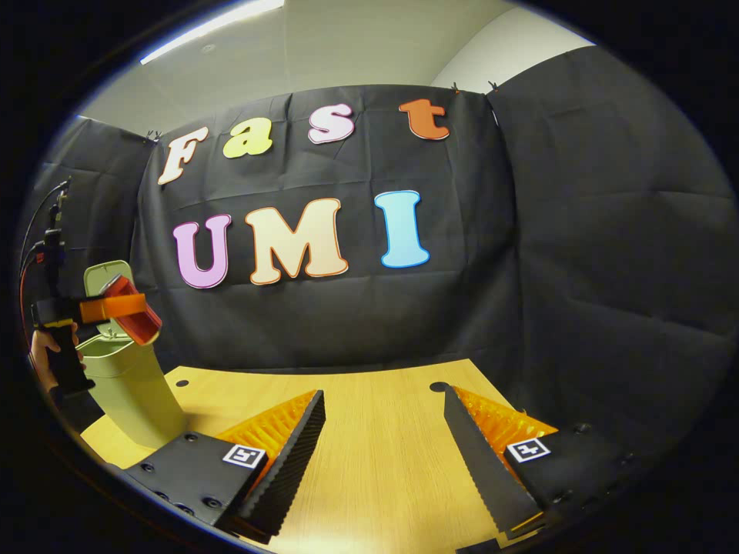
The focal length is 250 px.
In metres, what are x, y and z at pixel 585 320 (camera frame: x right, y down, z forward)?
(0.648, 0.126, 0.548)

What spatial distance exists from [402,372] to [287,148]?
1.043m

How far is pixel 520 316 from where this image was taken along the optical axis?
83.6 cm

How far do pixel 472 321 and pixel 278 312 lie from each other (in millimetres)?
710

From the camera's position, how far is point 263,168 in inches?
34.80

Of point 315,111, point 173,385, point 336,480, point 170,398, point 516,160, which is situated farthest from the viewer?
point 315,111

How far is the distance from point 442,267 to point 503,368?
0.536m

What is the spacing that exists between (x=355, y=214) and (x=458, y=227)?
35.6 centimetres

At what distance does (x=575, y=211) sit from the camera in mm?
543

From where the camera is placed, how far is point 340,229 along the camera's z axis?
859 mm

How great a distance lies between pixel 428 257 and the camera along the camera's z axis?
0.838 metres

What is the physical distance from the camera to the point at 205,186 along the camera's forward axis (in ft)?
2.901

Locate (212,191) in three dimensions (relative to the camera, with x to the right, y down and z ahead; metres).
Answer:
(-0.670, -0.432, 0.884)

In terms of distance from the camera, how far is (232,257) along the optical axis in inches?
34.92

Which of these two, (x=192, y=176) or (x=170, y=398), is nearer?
(x=170, y=398)

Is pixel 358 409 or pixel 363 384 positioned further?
pixel 363 384

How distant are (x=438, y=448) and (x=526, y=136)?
1089mm

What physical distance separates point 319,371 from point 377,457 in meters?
0.574

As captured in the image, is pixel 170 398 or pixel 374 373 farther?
pixel 374 373

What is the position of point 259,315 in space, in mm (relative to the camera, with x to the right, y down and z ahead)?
(-420, 155, 890)

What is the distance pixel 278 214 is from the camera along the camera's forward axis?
2.872 ft

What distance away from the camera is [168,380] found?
0.626 m

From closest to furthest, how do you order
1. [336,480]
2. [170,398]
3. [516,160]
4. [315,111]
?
[336,480] → [170,398] → [516,160] → [315,111]
